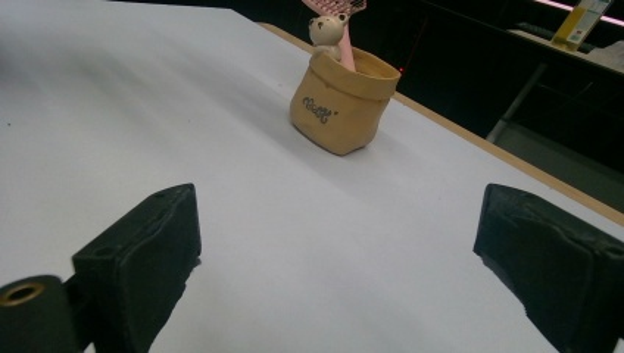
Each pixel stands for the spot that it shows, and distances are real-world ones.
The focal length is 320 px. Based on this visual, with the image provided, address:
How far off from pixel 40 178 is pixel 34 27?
25.6 centimetres

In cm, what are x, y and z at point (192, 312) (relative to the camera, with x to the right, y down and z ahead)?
(-5.5, 6.3, 14.6)

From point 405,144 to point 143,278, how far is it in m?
0.321

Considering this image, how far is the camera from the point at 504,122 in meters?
1.496

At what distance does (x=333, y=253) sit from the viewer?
0.646 ft

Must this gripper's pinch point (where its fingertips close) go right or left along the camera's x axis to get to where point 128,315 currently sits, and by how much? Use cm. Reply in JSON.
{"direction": "left", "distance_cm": 4.2}

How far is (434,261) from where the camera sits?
0.707 ft

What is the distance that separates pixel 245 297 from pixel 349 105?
17.0cm

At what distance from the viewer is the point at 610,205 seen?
1.367 m

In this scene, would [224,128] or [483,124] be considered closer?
[224,128]

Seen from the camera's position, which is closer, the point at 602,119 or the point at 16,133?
the point at 16,133

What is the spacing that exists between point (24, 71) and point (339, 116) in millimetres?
267

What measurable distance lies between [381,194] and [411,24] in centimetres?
183.1

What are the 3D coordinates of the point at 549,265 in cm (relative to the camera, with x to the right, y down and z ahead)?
(5.2, 1.9, 6.9)

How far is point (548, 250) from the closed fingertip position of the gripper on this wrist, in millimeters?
62

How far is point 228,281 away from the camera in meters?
0.164

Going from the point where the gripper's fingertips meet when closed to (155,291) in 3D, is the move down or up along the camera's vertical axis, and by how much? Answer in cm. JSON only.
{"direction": "down", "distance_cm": 1.8}

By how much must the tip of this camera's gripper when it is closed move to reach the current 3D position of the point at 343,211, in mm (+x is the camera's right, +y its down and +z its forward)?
(15, 19, 120)

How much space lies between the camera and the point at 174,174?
216mm

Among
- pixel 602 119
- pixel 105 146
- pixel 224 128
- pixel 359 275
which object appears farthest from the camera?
pixel 602 119

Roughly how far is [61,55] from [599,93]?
1.761 meters

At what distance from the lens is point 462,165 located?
1.129 ft

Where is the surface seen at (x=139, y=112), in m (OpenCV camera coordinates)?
(-0.143, -0.053, 0.264)

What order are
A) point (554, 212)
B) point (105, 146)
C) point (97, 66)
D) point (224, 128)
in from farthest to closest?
point (97, 66)
point (224, 128)
point (105, 146)
point (554, 212)

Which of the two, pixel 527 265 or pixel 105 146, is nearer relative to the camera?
pixel 527 265

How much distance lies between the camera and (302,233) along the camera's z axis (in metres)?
0.205

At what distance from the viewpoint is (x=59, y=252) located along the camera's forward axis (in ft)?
0.501
